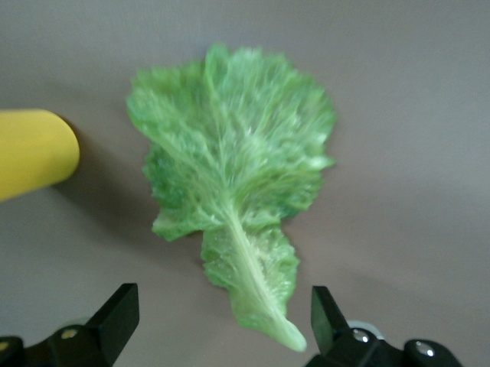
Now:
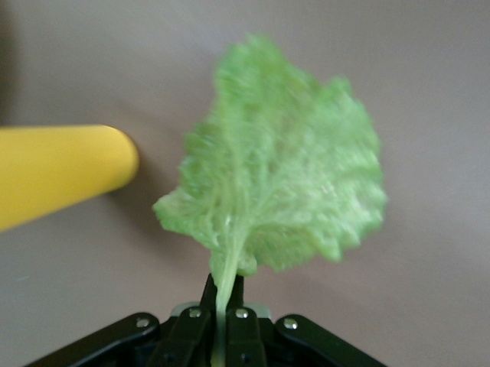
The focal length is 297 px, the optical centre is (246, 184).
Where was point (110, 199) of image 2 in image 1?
[58, 193]
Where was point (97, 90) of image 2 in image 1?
[14, 69]
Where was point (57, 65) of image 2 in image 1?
out of view
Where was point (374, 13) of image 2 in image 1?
out of view
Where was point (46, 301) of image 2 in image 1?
[14, 316]
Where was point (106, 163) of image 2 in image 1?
[30, 147]
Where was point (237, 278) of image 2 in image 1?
on the gripper
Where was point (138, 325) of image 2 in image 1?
on the gripper
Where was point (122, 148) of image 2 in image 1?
[52, 130]
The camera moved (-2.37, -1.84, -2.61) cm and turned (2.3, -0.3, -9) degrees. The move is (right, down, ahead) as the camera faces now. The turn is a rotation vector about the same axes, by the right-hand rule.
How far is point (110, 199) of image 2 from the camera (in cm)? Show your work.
Same point in image 1: (58, 193)
Lens distortion: small
Corrected for the turn = (58, 193) rotated by (-2.3, 0.3, 9) degrees = (60, 176)
Disparity in x = 60 - 110 = -50 px
Pixels from centre = 60 - 246 = -186 px
Depth = (focal length × move right - pixels from centre × move ahead) / disparity = (297 × (-2.37) - (-186) × (-2.61)) / (-50) = (-703.89 - 485.46) / (-50) = -1189.35 / (-50) = 23.8 cm
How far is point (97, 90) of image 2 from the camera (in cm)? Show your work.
Same point in image 1: (14, 69)
Lens distortion: small
Corrected for the turn = (14, 69) rotated by (-2.3, 0.3, 9) degrees = (40, 49)
Disparity in x = 40 - 97 = -57 px
Pixels from centre = 40 - 246 = -206 px
Depth = (focal length × move right - pixels from centre × move ahead) / disparity = (297 × (-2.37) - (-206) × (-2.61)) / (-57) = (-703.89 - 537.66) / (-57) = -1241.55 / (-57) = 21.8 cm
